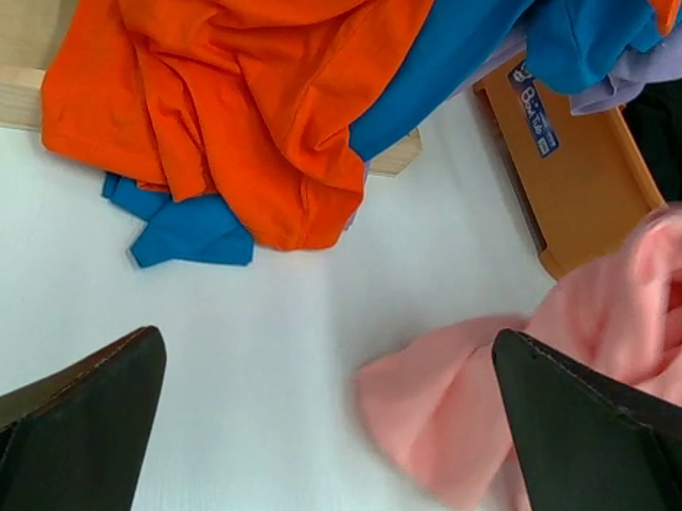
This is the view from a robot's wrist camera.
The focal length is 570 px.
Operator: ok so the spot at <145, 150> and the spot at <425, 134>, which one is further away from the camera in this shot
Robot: spot at <425, 134>
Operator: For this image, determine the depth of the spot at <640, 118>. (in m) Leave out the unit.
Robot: 0.631
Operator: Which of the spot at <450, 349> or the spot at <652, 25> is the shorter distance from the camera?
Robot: spot at <652, 25>
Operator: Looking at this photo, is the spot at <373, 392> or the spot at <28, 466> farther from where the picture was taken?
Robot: spot at <373, 392>
